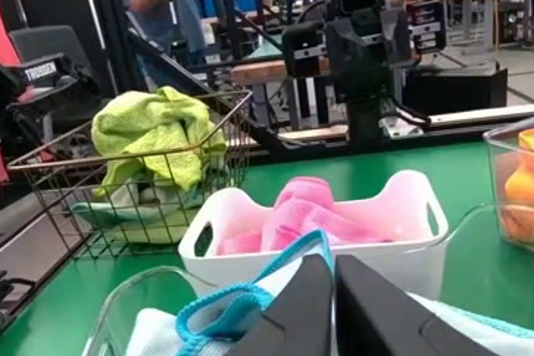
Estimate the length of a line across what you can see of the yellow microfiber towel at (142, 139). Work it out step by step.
Real span ≈ 15.1 cm
Opposite edges: (93, 139), (222, 139)
Span in pixels = 222 − 93 = 129 px
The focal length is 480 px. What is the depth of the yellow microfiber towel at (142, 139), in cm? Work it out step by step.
Distance = focal length × real span / span in pixels = 480 × 15.1 / 129 = 56.2 cm
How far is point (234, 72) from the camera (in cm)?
203.4
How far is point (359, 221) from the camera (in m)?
0.454
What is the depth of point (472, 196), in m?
0.561
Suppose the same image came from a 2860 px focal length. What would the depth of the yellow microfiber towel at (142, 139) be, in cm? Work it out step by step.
Distance = focal length × real span / span in pixels = 2860 × 15.1 / 129 = 334.8 cm
